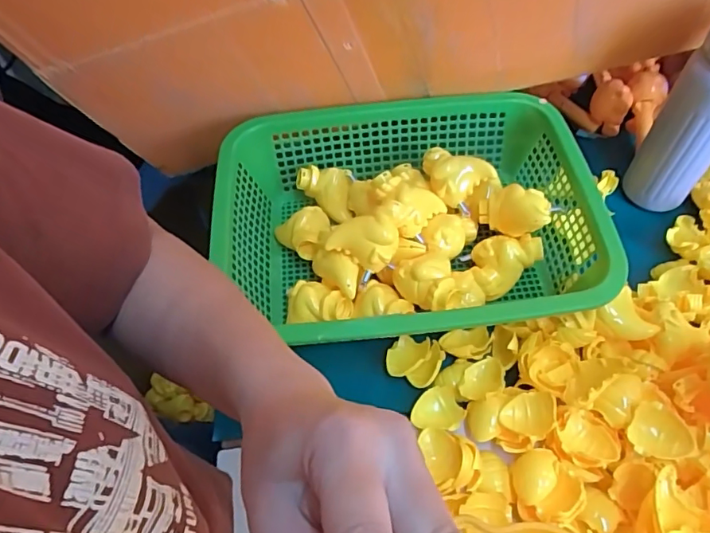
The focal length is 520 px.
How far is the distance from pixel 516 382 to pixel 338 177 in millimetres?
275

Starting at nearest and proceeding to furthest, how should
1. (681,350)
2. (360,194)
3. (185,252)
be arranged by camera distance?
(185,252) → (681,350) → (360,194)

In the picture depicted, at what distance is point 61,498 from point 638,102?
654 mm

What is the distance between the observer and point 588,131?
0.610m

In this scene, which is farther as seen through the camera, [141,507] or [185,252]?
[185,252]

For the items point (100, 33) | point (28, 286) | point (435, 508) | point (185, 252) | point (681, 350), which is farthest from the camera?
point (100, 33)

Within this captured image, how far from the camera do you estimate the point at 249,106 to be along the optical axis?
1.814ft

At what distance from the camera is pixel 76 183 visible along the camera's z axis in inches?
11.03

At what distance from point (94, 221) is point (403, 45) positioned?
345 mm

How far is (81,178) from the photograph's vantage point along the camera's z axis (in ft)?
0.941

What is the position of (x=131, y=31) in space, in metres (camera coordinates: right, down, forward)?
(-0.191, -0.202, 0.456)

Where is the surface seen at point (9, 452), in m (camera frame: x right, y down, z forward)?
(-0.127, 0.069, 0.198)

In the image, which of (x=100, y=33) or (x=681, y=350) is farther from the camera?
(x=100, y=33)

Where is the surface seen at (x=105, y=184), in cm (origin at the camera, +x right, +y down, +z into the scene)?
(-14.1, -4.7, 30.2)

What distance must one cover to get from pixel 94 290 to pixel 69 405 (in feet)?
0.291

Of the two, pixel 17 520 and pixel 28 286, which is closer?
pixel 17 520

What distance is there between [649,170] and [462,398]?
12.35 inches

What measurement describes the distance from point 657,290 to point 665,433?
0.150 meters

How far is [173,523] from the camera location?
260 mm

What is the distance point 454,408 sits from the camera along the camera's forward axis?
44.9cm

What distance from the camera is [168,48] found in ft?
1.560

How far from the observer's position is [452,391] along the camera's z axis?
0.451 meters

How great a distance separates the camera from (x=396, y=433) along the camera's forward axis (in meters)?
0.190
